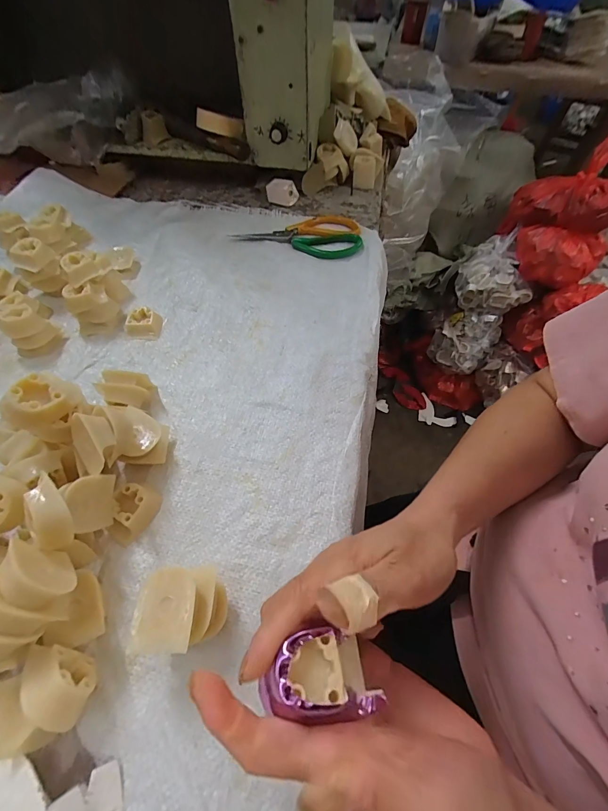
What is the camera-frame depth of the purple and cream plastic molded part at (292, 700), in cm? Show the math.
Opposite edges: (258, 691), (383, 692)
Actual size parallel to the image plane ≈ 5.8 cm
Apparent size = √((383 - 258)² + (692 - 691)²) = 125 px
Focal length ≈ 350 px
Distance from the camera = focal length × actual size / apparent size = 350 × 5.8 / 125 = 16.2 cm
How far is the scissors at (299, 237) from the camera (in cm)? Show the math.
Opposite edges: (233, 237), (362, 238)
Actual size parallel to the image plane ≈ 19.3 cm
Apparent size = √((362 - 233)² + (238 - 237)²) = 129 px
Distance from the camera = focal length × actual size / apparent size = 350 × 19.3 / 129 = 52.4 cm
